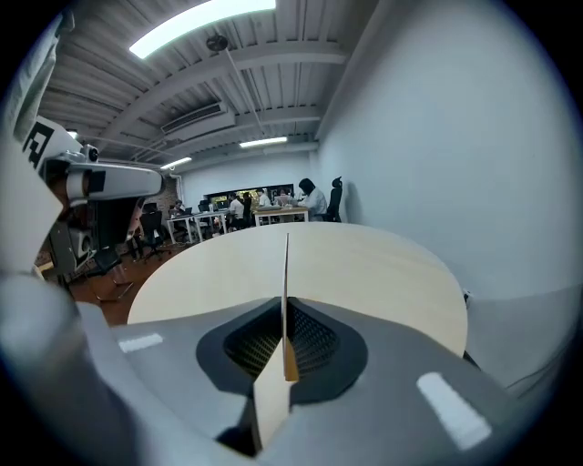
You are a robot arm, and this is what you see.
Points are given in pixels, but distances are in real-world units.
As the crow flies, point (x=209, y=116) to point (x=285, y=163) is 2.58 metres.
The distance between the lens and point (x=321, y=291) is 0.28 metres.
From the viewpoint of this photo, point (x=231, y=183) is 4.35 metres away.
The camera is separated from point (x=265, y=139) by 3.03 metres.
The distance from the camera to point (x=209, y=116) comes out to 2.07 metres.
